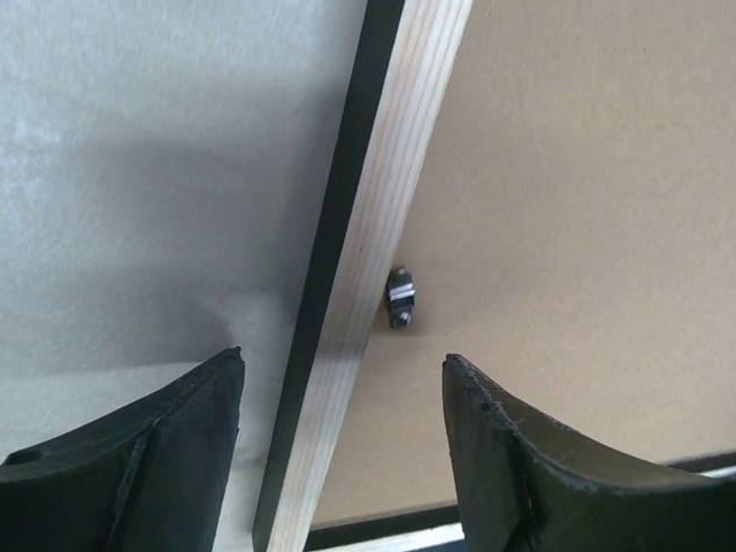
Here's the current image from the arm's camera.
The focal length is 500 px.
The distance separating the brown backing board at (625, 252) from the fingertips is 11 centimetres.
